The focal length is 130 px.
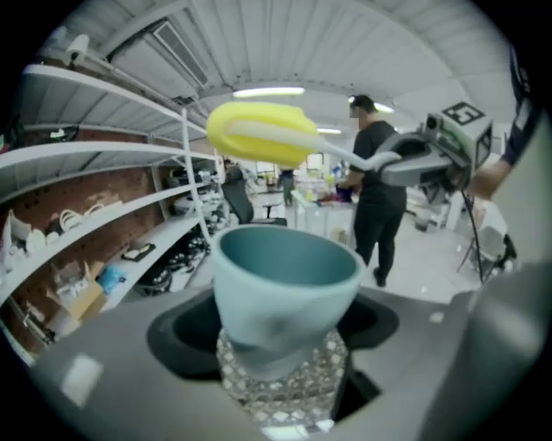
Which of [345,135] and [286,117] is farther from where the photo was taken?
[345,135]

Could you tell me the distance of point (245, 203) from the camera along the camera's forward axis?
1.49m

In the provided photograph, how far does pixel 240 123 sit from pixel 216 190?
2549 millimetres

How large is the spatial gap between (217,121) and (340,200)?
124.6 cm

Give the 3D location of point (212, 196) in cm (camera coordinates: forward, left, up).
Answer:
(213.6, 115.0, 42.9)

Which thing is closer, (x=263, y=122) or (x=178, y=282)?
(x=263, y=122)

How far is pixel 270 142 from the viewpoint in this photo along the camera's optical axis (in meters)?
0.09

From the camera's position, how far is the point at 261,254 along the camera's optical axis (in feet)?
0.30

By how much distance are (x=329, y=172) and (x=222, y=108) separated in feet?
4.40

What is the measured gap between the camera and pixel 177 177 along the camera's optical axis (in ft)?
4.53

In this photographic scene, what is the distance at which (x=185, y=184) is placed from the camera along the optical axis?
149.8 centimetres

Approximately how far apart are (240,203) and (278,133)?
134.6cm

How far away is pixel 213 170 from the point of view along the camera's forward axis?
2.27 meters

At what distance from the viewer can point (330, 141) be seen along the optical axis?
15.279ft

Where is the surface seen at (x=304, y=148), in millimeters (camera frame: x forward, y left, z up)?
(101, -23, 62)

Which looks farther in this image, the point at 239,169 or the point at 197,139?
the point at 197,139

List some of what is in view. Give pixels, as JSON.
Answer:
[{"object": "person", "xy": [379, 189]}, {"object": "cup", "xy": [282, 289]}]

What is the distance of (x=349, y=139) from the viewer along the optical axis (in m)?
4.54
